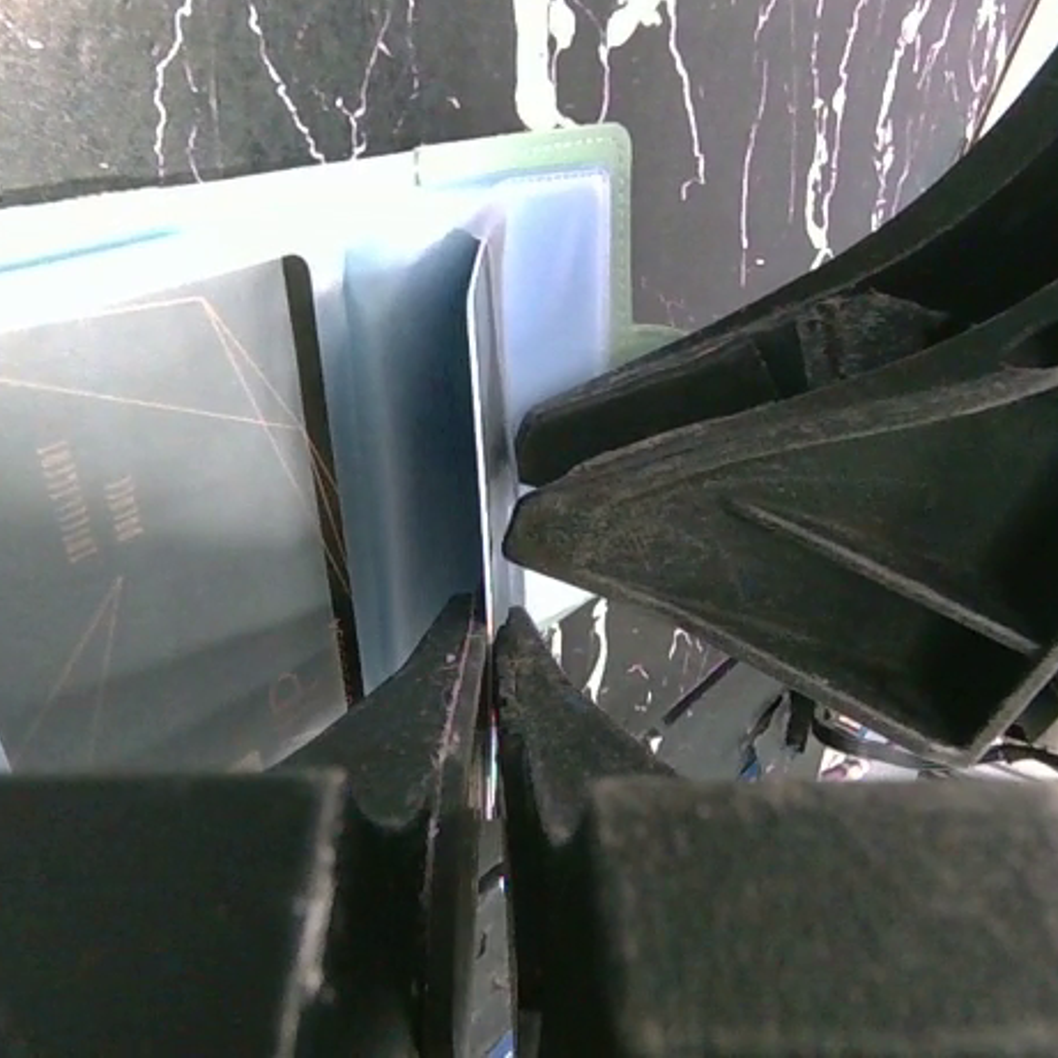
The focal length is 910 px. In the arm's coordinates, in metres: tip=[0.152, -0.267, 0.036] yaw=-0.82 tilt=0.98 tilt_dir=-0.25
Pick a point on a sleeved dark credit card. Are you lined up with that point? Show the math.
Sleeved dark credit card: pixel (116, 472)
Going straight down, the gripper lands at: (426, 600)
Error right in the image: about -0.052 m
Error up in the image: about 0.039 m
Image right, in the arm's axes = (cos(yaw), sin(yaw)) = (cos(-0.82), sin(-0.82)) = (0.682, -0.731)
Image up, in the arm's axes = (-sin(yaw), cos(yaw)) = (0.731, 0.682)
Move = error right * image right + error up * image up = -0.052 * (0.682, -0.731) + 0.039 * (0.731, 0.682) = (-0.007, 0.065) m
Target = tip + move = (0.152, -0.267) + (-0.007, 0.065) = (0.145, -0.202) m
Length of the move = sqrt((-0.007)^2 + 0.065^2) = 0.065 m
Lined up (within 0.02 m)? 0.065 >= 0.02, so no
